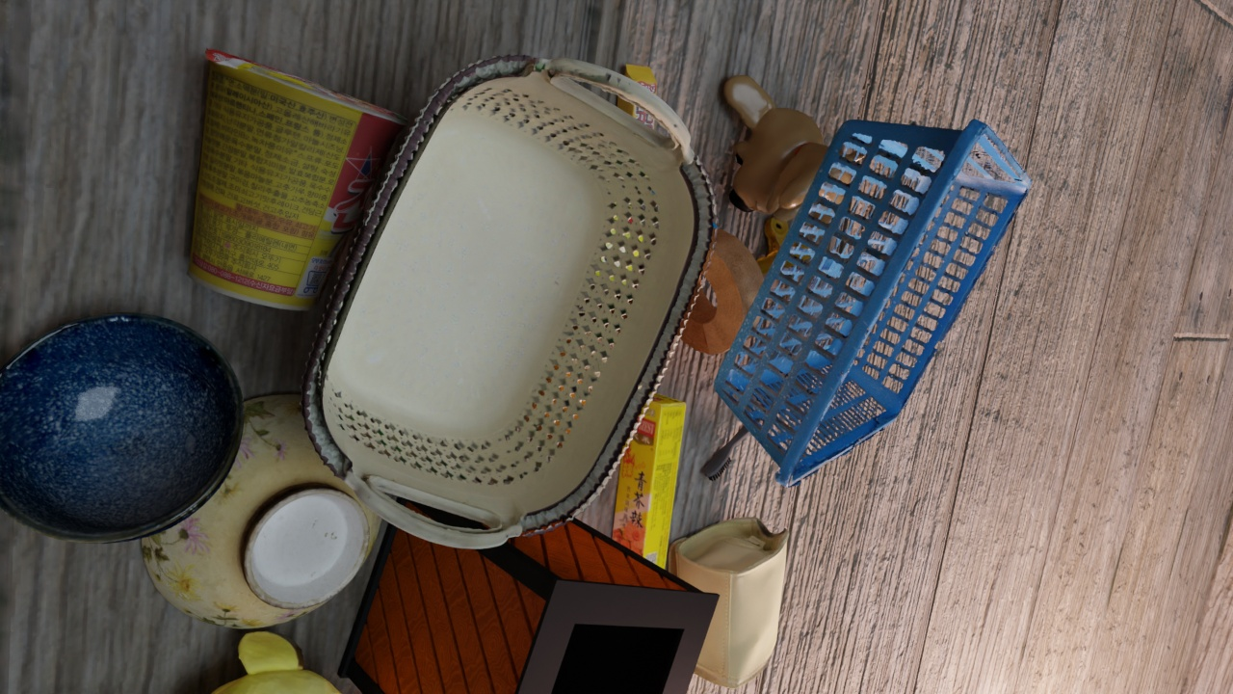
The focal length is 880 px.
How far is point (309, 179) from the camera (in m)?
0.410
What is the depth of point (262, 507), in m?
0.481
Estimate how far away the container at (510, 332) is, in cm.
50.3
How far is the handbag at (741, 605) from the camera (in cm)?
79.8
